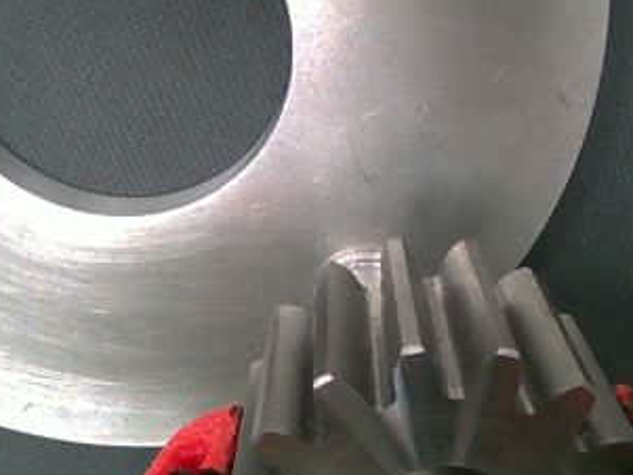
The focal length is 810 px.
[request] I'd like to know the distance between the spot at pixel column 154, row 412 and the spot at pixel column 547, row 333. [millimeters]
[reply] 79 mm.
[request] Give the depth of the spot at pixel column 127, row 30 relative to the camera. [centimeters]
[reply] 11.7 cm.
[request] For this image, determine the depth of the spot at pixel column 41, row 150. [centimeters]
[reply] 12.4 cm.
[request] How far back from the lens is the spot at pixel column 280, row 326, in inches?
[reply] 3.7 in.
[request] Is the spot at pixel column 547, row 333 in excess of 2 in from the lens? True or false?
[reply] True.
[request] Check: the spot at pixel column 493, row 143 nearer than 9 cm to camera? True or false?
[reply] False.
